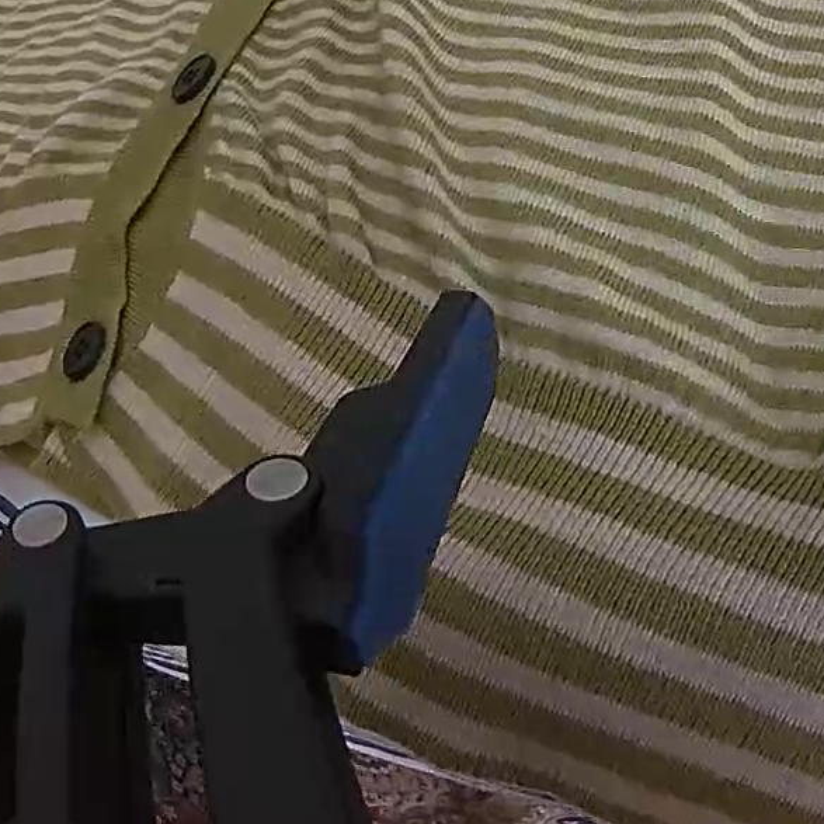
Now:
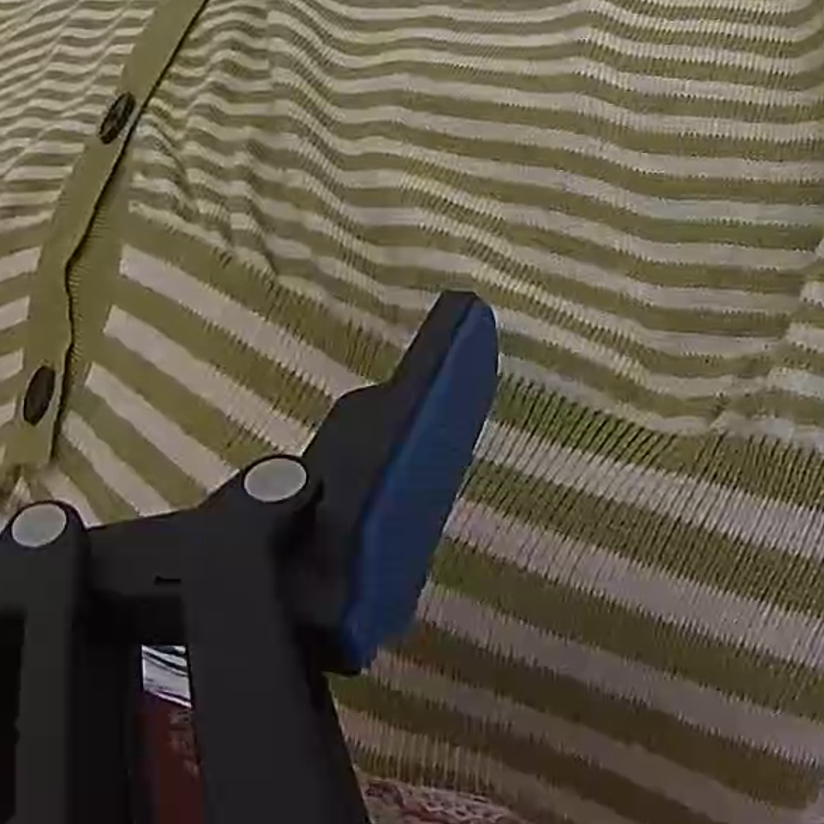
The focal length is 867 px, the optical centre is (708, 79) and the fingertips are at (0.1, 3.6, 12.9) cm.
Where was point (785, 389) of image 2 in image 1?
out of view
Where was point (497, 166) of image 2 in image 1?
[616, 190]
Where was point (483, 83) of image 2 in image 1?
[602, 107]
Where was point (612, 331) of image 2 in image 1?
[724, 361]
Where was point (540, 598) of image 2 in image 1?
[662, 606]
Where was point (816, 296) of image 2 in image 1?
out of view
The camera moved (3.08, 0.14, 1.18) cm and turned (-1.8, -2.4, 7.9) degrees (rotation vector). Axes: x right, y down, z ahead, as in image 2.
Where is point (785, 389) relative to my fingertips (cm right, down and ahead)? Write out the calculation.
Same point in image 1: out of view, so can't triangulate
Depth ≈ 11.3 cm
Right of the camera ≈ 1.1 cm
Down from the camera ≈ 4.2 cm
From the fingertips = (right, down, depth) − fingertips = (1.1, 4.2, 11.3) − (0.1, 3.6, 12.9) = (1.0, 0.6, -1.6) cm
Would closing now pinch that exact spot? yes
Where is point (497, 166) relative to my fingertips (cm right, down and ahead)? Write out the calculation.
Same point in image 1: (616, 190)
Lens distortion: small
Without the rotation = (616, 190) rotated by (1.8, 2.4, -7.9) degrees = (667, 171)
Disparity in x = 667 − 497 = 170 px
Pixels from centre = 667 − 708 = -41 px
Depth = (focal length × move right − pixels from centre × move ahead) ÷ disparity = (867 × 3.08 − (-41) × 1.18) ÷ 170 = (2670.36 − (-48.38)) ÷ 170 = 2718.74 ÷ 170 = 16.0 cm
Right of the camera = (x − centre x) × depth ÷ focal length = (497 − 708) × 16.0 ÷ 867 = -3.9 cm
Down from the camera = (y − centre y) × depth ÷ focal length = (166 − 79) × 16.0 ÷ 867 = 1.6 cm
From the fingertips = (right, down, depth) − fingertips = (-3.9, 1.6, 16.0) − (0.1, 3.6, 12.9) = (-4.0, -2.0, 3.1) cm
Would closing now pinch that exact spot? no
